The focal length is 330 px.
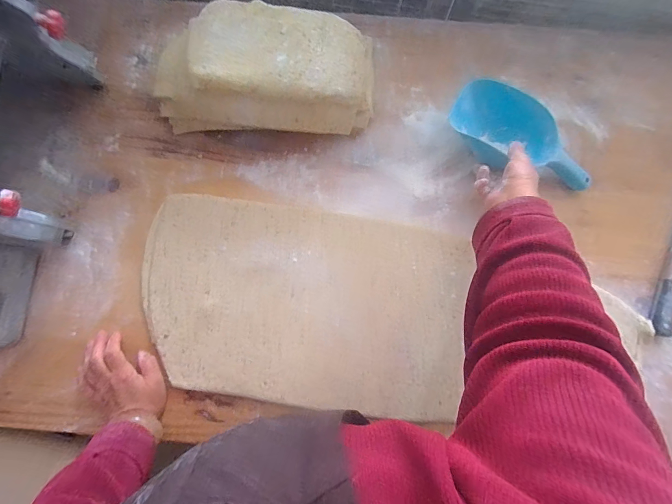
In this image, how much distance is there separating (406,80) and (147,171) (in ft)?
1.675

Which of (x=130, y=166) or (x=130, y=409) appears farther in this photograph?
(x=130, y=166)

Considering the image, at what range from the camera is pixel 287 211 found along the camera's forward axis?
56.4 centimetres

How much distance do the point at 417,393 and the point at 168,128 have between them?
62.7 cm

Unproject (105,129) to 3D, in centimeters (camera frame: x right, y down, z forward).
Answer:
(-43.3, -23.1, 60.8)

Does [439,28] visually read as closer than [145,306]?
No

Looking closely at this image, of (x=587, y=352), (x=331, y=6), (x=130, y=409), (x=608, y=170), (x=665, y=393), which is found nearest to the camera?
(x=587, y=352)

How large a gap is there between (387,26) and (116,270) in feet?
2.257

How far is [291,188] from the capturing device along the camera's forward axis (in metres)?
0.574

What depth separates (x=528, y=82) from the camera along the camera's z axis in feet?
2.050

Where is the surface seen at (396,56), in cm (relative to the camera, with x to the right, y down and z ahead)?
(11.9, -38.3, 62.9)

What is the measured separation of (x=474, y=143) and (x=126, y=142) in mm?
631

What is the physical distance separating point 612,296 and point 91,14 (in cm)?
110.3

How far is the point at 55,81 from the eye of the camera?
1.827 feet

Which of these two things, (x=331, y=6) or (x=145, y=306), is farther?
(x=331, y=6)

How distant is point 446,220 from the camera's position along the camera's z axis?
56.0cm

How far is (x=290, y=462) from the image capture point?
0.732 ft

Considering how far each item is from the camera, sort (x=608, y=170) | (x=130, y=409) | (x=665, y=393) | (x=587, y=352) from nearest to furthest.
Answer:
1. (x=587, y=352)
2. (x=130, y=409)
3. (x=665, y=393)
4. (x=608, y=170)

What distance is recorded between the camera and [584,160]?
59.2 centimetres

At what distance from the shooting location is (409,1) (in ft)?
2.323

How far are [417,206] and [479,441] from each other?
39.9cm

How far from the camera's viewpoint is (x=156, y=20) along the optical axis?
0.644 metres

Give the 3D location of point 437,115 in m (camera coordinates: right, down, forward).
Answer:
(0.189, -0.254, 0.599)
